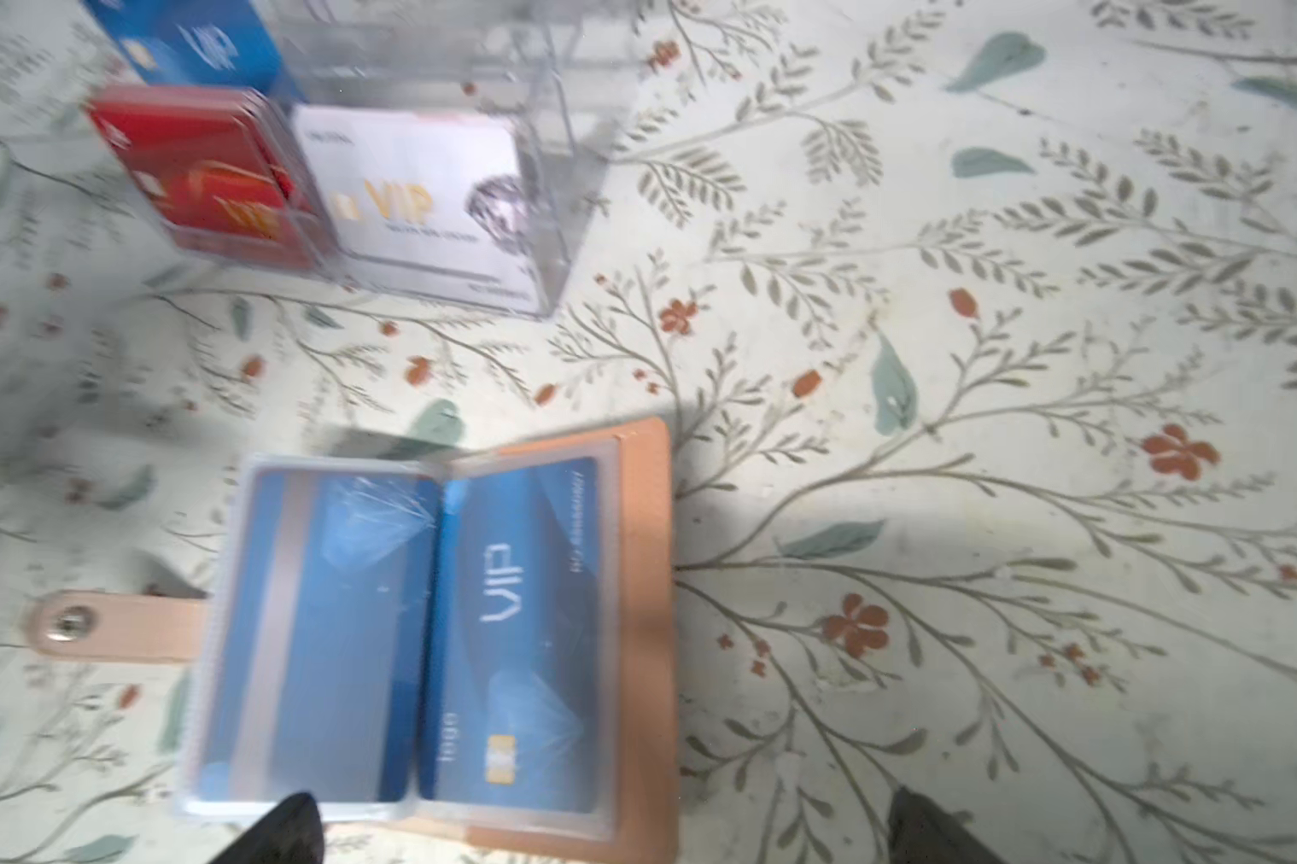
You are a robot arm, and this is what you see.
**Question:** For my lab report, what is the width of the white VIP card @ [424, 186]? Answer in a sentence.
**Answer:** The real width of the white VIP card @ [424, 186] is roughly 59 mm.

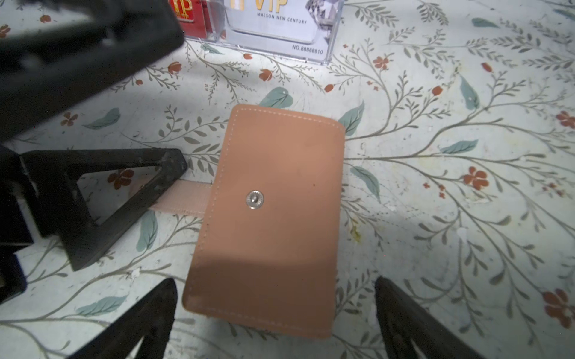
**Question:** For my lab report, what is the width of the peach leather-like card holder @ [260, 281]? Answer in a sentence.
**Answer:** The real width of the peach leather-like card holder @ [260, 281] is roughly 69 mm.

